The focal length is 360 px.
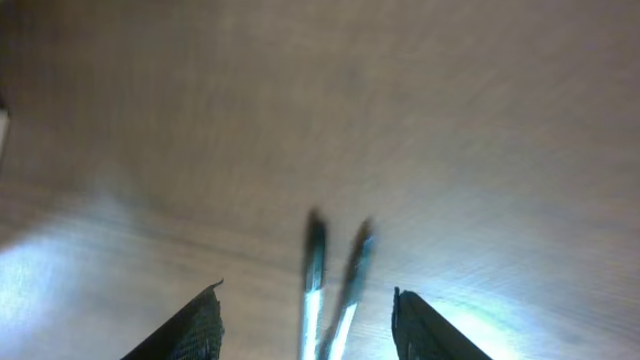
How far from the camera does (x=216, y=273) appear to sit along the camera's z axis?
0.28 meters

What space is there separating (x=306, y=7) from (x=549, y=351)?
305mm

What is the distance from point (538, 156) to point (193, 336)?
254 mm

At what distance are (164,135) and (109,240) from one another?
0.10 meters

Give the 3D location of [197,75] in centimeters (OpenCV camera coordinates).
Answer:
(-8.9, -7.6, 25.5)

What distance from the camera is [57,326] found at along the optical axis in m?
0.29

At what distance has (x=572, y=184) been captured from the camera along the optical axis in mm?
250

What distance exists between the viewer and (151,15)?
9.88 inches

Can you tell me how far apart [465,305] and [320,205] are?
0.430ft

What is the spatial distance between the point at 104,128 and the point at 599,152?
355mm

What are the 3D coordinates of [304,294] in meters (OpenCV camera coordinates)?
(-0.012, 0.088, 0.274)

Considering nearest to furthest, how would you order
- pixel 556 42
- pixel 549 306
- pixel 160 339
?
pixel 160 339
pixel 556 42
pixel 549 306

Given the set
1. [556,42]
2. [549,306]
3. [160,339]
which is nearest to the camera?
[160,339]

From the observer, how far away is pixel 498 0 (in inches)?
9.29

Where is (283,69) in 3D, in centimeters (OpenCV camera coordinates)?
(-2.6, -7.8, 25.1)

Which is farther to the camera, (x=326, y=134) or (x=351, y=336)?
(x=351, y=336)

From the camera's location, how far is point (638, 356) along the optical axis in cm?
26.5

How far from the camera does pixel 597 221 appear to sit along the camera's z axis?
0.25 meters

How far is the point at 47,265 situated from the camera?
28.5cm

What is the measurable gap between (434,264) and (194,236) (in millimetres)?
182

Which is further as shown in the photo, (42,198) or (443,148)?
(42,198)

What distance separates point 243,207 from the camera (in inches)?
10.51

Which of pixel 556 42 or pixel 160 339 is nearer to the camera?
pixel 160 339
